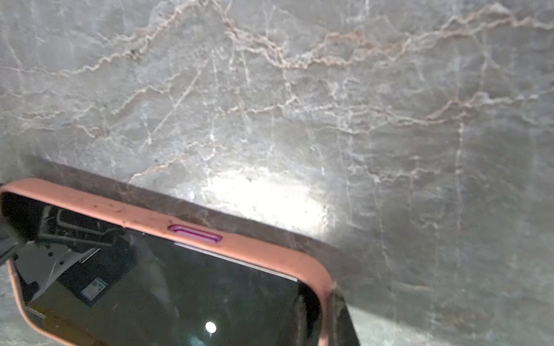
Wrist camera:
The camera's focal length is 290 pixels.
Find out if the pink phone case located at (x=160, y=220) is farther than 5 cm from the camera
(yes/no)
yes

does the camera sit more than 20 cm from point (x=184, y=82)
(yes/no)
no

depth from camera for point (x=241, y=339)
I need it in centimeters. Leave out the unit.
12.1

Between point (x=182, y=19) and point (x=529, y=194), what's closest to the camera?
point (x=529, y=194)

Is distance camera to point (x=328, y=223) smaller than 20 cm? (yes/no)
yes

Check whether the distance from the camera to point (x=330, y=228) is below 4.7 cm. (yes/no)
no

